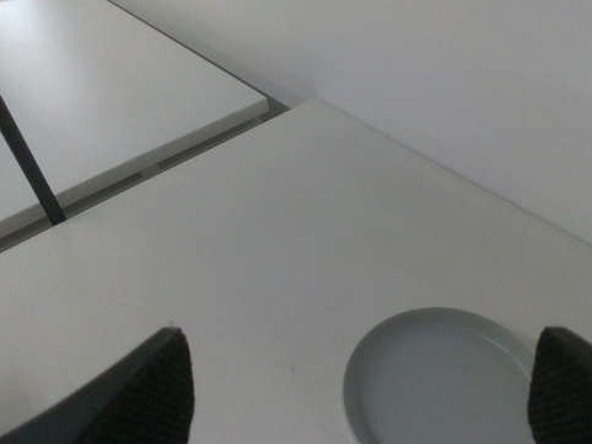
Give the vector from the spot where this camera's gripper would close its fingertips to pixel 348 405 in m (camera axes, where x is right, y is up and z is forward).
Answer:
(0.032, -0.133, 0.381)

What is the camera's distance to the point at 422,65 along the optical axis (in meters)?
0.686

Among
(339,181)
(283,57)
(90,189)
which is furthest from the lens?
(283,57)

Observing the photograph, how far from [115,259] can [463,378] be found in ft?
1.367

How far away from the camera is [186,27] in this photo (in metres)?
1.147

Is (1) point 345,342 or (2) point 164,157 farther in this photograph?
(2) point 164,157

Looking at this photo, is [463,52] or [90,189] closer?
[463,52]

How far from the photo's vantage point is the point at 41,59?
3.514 feet

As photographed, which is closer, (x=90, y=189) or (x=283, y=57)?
(x=90, y=189)

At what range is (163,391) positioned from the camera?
0.329 feet

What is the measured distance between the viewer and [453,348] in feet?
1.769

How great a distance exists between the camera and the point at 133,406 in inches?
3.52

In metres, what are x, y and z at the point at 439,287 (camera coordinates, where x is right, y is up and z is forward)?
(0.155, -0.071, 0.595)

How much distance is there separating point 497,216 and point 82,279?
493 millimetres

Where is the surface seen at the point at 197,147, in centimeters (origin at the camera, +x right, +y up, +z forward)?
(-15.2, 11.6, 88.3)

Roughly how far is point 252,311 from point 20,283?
0.281 m

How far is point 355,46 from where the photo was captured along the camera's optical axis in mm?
769

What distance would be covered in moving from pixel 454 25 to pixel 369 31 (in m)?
0.144

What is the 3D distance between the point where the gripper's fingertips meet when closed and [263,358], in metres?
0.455

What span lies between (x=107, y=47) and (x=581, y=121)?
859 millimetres

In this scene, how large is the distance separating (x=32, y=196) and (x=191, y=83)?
0.320m

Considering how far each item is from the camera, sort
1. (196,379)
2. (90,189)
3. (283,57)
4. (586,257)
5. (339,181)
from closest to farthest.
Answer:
1. (196,379)
2. (586,257)
3. (339,181)
4. (90,189)
5. (283,57)

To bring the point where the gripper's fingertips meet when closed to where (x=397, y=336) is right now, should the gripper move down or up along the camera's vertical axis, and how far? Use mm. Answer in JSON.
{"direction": "down", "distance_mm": 83}

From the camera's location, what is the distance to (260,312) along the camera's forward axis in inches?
23.51

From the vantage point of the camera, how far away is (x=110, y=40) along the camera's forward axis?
43.35 inches

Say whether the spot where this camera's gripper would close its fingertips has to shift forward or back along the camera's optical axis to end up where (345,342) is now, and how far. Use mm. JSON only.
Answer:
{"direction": "forward", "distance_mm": 442}

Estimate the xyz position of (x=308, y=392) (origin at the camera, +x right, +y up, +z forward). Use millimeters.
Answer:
(12, -160, 525)
